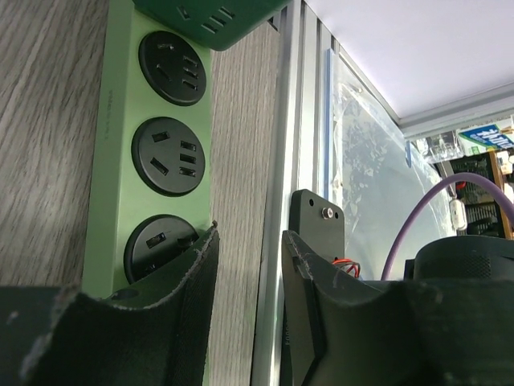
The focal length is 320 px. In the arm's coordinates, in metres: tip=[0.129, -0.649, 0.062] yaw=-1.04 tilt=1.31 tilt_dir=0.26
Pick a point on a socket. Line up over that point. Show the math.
Socket: at (163, 236)
Spot straight below the gripper: (197, 243)
Error right in the picture ≈ -0.038 m
Error up in the picture ≈ -0.006 m (measured in the arm's xy plane; from this camera angle, the point appears above the landing spot)
Picture right, in the arm's axes = (cos(yaw), sin(yaw)) = (cos(-1.04), sin(-1.04)) = (0.506, -0.862)
Picture up, in the arm's axes = (-sin(yaw), cos(yaw)) = (0.862, 0.506)
Move = error right × picture right + error up × picture up = -0.038 × (0.506, -0.862) + (-0.006) × (0.862, 0.506) = (-0.024, 0.030) m
Goal = tip + move = (0.129, -0.649) + (-0.024, 0.030) = (0.105, -0.619) m
Distance to move = √((-0.024)² + 0.030²) = 0.038 m
Lined up before the move (within 0.02 m)? 0.038 ≥ 0.02, so no
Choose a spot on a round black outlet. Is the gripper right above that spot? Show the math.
Round black outlet: at (170, 63)
Spot straight below the gripper: (197, 243)
Error right in the picture ≈ -0.045 m
Error up in the picture ≈ 0.075 m
Picture right, in the arm's axes = (cos(yaw), sin(yaw)) = (cos(-1.04), sin(-1.04)) = (0.506, -0.862)
Picture up, in the arm's axes = (-sin(yaw), cos(yaw)) = (0.862, 0.506)
Move = error right × picture right + error up × picture up = -0.045 × (0.506, -0.862) + 0.075 × (0.862, 0.506) = (0.042, 0.077) m
Goal = tip + move = (0.129, -0.649) + (0.042, 0.077) = (0.171, -0.572) m
Distance to move = √(0.042² + 0.077²) = 0.088 m
Lined up (within 0.02 m)? 0.088 ≥ 0.02, so no
